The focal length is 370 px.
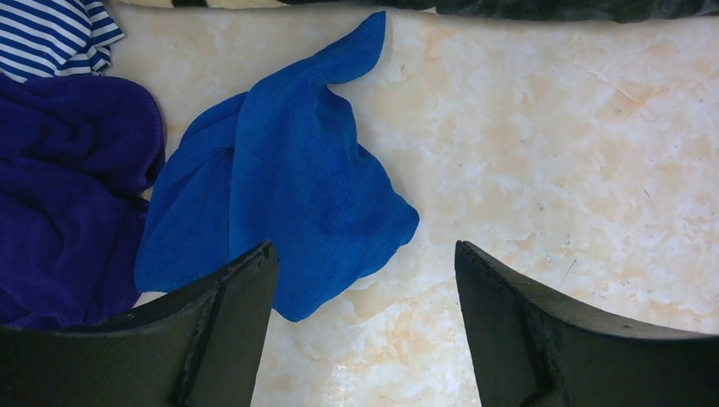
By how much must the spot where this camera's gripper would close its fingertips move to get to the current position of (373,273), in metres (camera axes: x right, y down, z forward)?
(0.006, 0.037, 0.147)

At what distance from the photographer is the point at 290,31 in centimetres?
32.7

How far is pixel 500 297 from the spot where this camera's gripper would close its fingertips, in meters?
0.062

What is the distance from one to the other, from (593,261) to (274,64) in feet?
1.102

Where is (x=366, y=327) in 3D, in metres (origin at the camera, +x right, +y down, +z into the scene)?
(0.001, 0.105, 0.309)

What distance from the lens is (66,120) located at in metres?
0.279

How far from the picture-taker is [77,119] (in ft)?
0.926

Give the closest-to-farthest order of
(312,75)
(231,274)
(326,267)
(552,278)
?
(231,274) < (312,75) < (326,267) < (552,278)

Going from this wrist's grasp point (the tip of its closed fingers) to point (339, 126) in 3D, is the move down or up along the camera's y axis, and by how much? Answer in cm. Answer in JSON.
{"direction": "up", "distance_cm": 7.6}

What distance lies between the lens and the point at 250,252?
0.425ft

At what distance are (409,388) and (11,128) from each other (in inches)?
14.15

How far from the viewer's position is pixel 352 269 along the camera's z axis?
0.273 meters

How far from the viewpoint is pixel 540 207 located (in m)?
0.329

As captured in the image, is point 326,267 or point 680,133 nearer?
point 326,267

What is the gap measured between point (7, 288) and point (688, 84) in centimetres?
59.3

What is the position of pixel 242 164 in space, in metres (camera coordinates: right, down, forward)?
(-0.085, -0.027, 0.251)

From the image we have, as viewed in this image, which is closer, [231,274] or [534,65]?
[231,274]

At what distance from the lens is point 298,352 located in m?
0.303

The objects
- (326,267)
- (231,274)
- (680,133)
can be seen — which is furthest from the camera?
(680,133)

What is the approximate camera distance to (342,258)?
0.265 m

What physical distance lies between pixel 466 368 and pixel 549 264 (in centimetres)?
11.7

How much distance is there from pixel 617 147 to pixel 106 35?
460mm

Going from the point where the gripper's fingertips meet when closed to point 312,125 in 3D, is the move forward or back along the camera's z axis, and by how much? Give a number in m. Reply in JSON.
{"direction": "forward", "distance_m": 0.097}

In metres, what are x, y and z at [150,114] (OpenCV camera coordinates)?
(-0.178, -0.073, 0.300)

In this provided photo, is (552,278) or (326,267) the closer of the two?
(326,267)

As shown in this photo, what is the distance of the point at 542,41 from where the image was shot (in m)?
0.344

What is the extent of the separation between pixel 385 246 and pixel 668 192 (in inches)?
10.97
